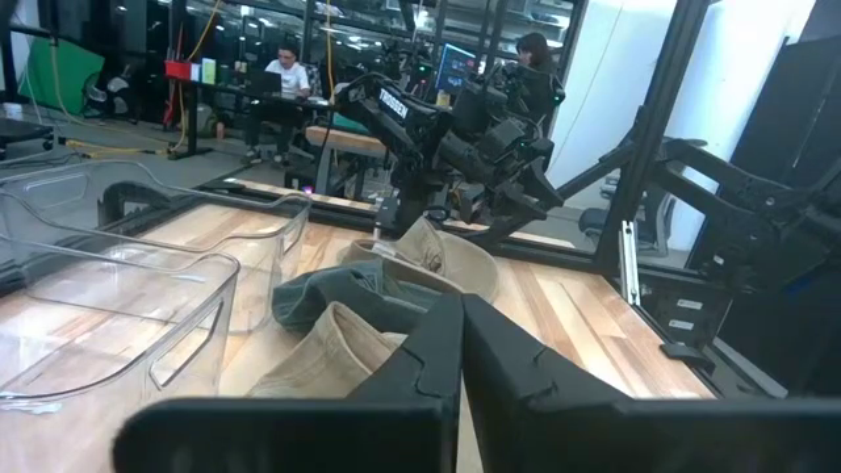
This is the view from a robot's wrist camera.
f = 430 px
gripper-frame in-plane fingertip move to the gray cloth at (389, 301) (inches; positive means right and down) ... (-1.6, 4.5)
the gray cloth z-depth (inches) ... 14.1
